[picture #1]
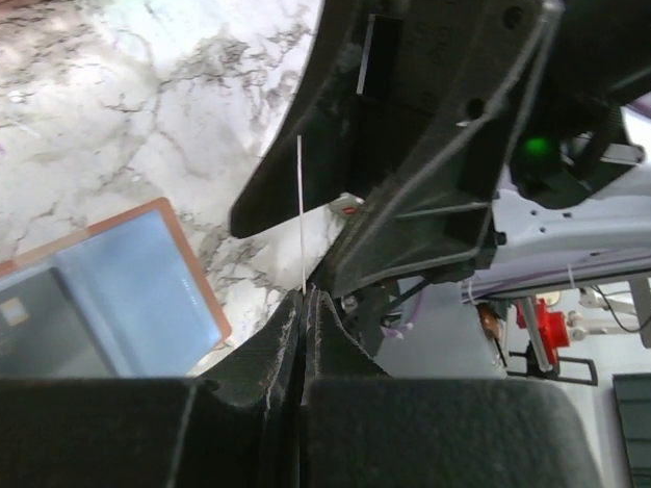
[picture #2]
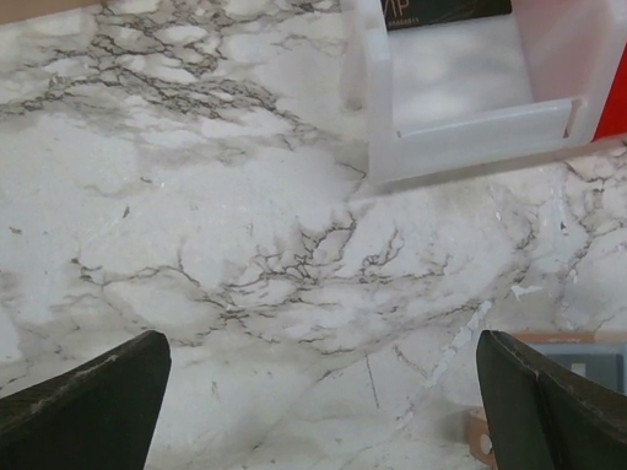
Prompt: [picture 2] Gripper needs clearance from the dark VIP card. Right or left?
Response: Left.

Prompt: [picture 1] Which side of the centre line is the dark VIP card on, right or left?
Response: Left.

